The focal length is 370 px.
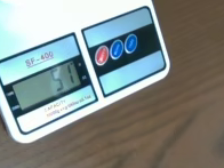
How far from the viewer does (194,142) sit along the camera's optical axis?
35.3cm

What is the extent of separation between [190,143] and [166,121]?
33mm

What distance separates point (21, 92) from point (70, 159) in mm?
70

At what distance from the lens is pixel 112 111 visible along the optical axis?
31.5cm

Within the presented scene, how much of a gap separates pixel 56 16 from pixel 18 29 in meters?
0.031

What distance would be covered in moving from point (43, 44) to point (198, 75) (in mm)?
163

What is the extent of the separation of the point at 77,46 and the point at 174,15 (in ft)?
0.391

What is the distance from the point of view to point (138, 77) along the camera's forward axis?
313 mm

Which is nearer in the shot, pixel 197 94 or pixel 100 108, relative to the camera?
pixel 100 108

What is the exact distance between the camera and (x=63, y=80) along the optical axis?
279mm

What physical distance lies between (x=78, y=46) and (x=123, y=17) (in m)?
0.048

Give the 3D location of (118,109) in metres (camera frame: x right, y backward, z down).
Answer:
(0.004, -0.318, 0.022)

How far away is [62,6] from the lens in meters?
0.280

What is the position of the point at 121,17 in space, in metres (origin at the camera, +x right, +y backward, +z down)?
(0.006, -0.306, -0.052)

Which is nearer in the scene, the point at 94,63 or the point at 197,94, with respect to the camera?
the point at 94,63

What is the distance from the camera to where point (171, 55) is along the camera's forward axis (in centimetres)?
35.4

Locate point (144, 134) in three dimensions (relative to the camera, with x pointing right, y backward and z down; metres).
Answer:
(0.027, -0.327, 0.044)

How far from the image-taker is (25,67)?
262mm

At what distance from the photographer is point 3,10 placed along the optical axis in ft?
0.845

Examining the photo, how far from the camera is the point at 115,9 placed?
0.305 metres
